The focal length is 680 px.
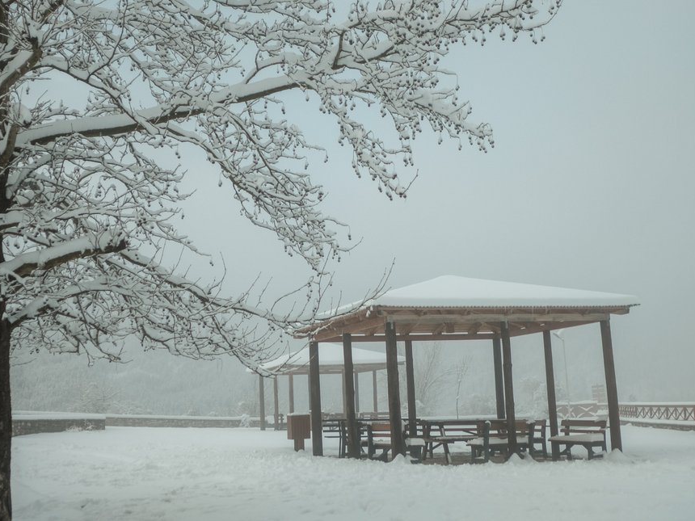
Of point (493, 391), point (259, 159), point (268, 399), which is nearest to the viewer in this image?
point (259, 159)

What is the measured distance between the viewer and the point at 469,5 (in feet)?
20.3

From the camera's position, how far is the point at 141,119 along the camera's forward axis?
5.67m

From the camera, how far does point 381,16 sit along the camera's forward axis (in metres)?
5.89

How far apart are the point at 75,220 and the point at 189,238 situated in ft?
3.84

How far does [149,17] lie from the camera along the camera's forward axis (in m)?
6.41

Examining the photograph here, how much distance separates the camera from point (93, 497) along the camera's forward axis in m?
9.22

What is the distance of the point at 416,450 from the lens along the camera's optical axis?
12.9m

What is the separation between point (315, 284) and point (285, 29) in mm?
2464

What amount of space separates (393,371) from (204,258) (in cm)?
656

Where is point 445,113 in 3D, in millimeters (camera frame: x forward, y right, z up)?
(6326, 915, 1367)

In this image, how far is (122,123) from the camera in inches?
255

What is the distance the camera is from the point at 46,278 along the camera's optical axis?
22.0 feet

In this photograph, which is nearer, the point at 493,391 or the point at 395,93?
the point at 395,93

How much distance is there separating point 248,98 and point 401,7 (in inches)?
64.8

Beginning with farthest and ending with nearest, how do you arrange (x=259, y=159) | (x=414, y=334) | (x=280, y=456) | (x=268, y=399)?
(x=268, y=399) > (x=414, y=334) > (x=280, y=456) > (x=259, y=159)

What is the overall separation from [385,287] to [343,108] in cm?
194

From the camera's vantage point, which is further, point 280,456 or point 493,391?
point 493,391

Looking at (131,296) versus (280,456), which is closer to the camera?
(131,296)

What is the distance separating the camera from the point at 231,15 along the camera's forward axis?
264 inches

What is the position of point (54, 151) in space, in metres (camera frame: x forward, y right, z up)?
(6.97, -2.96, 1.10)

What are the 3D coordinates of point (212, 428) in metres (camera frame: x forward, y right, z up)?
(29.54, -5.79, -7.25)

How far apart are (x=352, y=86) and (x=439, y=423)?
9.67m
